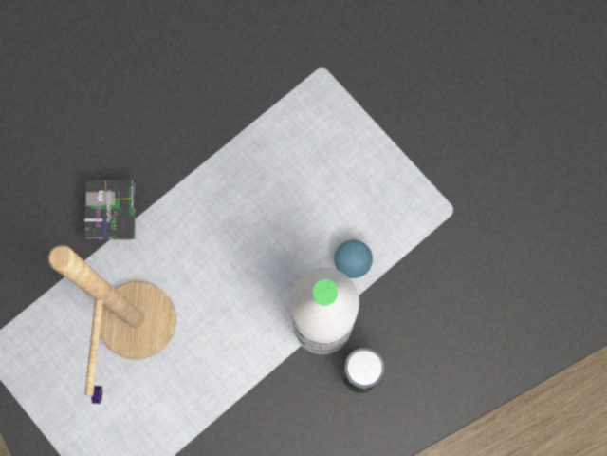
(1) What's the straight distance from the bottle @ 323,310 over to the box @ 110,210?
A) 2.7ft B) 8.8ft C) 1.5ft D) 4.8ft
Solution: C)
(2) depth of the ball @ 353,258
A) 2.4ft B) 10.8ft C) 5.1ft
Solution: C)
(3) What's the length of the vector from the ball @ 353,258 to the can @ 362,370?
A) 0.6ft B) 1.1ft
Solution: A)
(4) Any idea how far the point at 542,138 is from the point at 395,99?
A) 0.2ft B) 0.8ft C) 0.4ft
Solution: B)
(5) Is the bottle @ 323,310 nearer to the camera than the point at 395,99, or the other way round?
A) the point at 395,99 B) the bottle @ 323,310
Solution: B)
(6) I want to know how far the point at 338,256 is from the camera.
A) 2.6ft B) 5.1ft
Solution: B)
